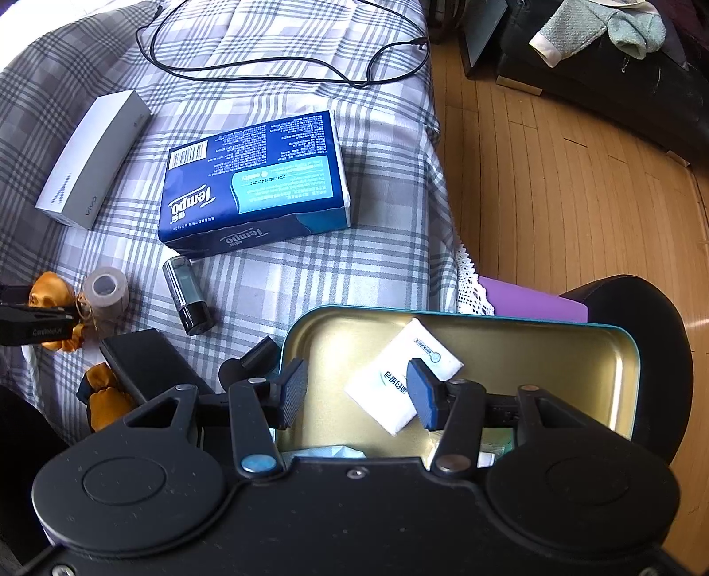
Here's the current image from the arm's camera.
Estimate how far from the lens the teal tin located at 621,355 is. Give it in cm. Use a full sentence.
Relative to the camera, the teal tin located at 621,355 sits at a depth of 22.3 centimeters.

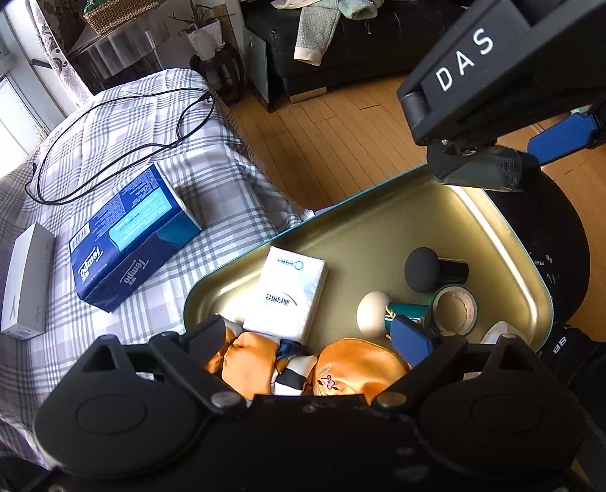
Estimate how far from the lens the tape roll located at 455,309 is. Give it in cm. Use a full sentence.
Relative to the camera, the tape roll located at 455,309 sits at a depth of 21.6 centimeters.

